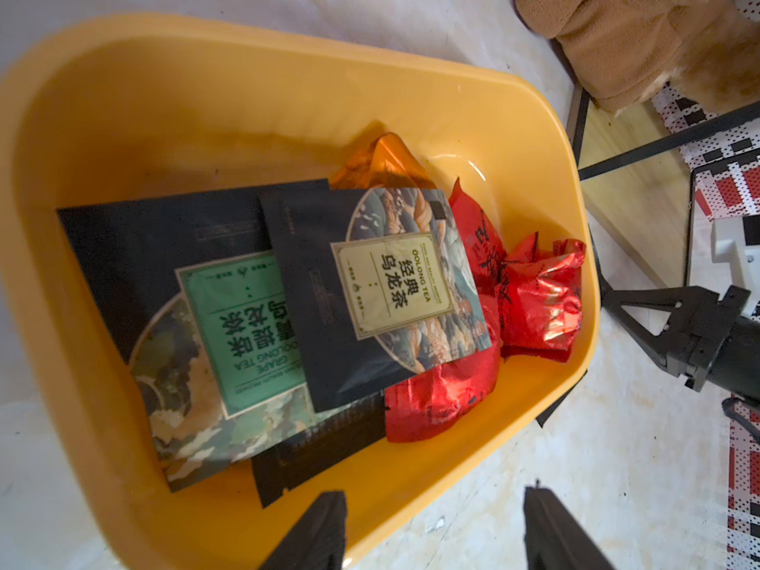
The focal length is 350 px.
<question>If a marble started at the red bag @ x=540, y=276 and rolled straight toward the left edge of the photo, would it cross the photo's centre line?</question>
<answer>yes</answer>
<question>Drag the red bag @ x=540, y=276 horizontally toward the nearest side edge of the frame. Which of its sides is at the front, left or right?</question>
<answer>right</answer>
